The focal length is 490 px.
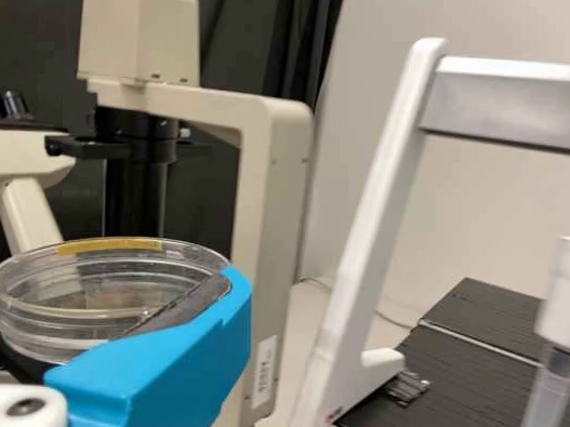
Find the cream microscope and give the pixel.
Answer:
[267,199]

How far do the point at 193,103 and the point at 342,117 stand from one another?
80.2 cm

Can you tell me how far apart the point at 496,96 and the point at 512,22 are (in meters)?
0.679

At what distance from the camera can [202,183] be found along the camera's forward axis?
3.211 ft

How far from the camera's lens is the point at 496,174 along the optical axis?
0.890 m

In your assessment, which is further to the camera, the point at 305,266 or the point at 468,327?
the point at 305,266

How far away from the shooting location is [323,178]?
3.710 feet

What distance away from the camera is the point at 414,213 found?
984 mm

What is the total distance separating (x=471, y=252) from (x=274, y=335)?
2.307 feet

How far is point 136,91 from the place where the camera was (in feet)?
1.149

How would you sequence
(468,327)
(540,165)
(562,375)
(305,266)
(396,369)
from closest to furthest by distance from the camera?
(562,375) → (396,369) → (468,327) → (540,165) → (305,266)

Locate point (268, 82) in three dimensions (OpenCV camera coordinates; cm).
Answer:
(-3.4, -28.0, 105.8)

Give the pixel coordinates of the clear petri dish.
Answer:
[90, 322]

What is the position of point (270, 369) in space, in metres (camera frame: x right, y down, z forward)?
(-0.010, 0.107, 0.333)

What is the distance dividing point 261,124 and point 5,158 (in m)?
0.313

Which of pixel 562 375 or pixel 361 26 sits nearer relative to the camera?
pixel 562 375

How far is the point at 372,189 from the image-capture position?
327mm

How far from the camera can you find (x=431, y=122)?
1.071 feet

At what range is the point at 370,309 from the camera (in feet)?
1.145
